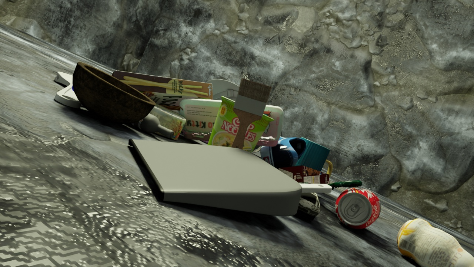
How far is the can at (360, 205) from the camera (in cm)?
56.9
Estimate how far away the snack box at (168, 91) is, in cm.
66.6
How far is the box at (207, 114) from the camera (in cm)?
68.3
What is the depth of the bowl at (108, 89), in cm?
50.1
